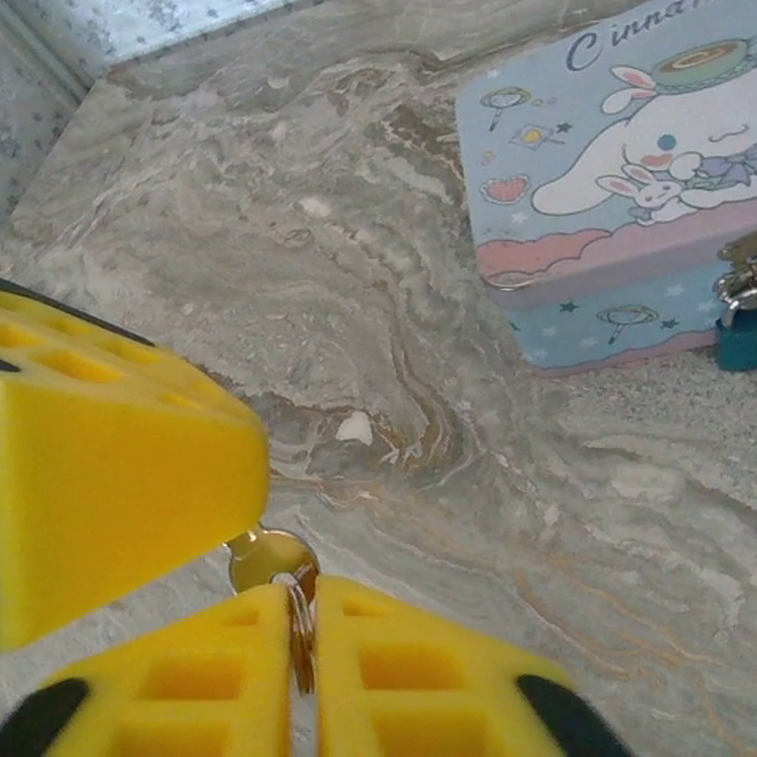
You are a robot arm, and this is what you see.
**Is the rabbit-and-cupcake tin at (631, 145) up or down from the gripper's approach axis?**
Up

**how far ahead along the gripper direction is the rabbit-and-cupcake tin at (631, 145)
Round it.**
About 17 centimetres

